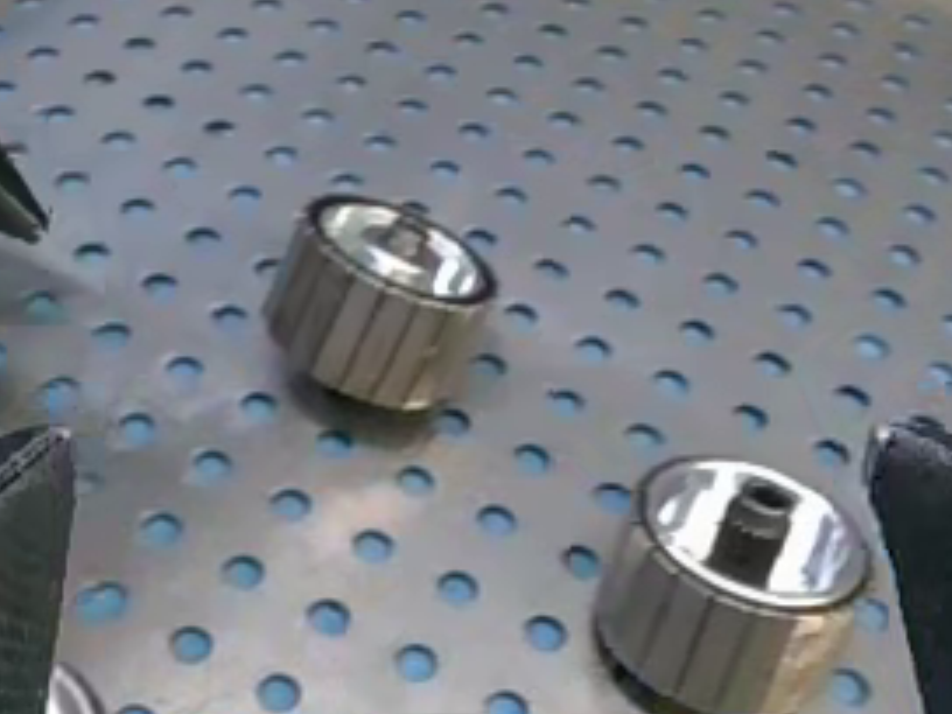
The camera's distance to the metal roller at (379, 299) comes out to 22 centimetres.
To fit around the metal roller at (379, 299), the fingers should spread 4 centimetres.
